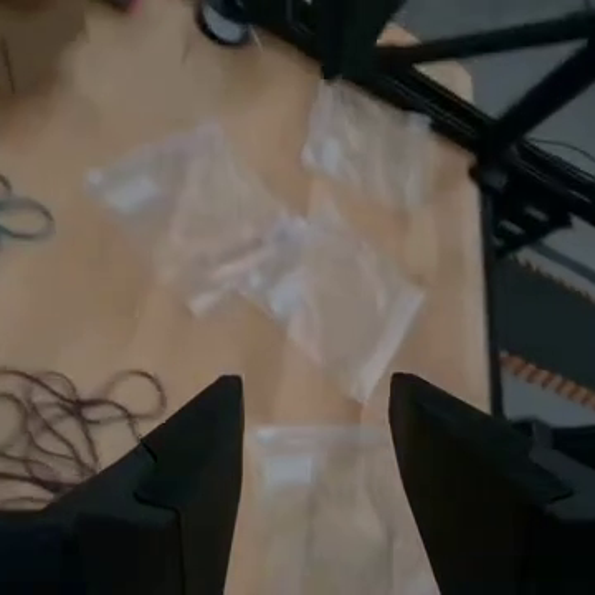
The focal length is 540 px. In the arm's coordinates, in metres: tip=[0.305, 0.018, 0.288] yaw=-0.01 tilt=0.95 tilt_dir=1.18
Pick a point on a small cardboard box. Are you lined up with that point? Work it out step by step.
Small cardboard box: at (0, 40)
Going straight down, the gripper lands at: (77, 532)
Error right in the picture ≈ -0.121 m
Error up in the picture ≈ 0.314 m
Picture right, in the arm's axes = (cos(yaw), sin(yaw)) = (cos(-0.01), sin(-0.01)) = (1.000, -0.010)
Picture up, in the arm's axes = (-sin(yaw), cos(yaw)) = (0.010, 1.000)
Move = error right · picture right + error up · picture up = -0.121 · (1.000, -0.010) + 0.314 · (0.010, 1.000) = (-0.118, 0.315) m
Target = tip + move = (0.305, 0.018) + (-0.118, 0.315) = (0.187, 0.333) m
Length of the move = √((-0.118)² + 0.315²) = 0.336 m
Lined up (within 0.02 m)? 0.336 ≥ 0.02, so no
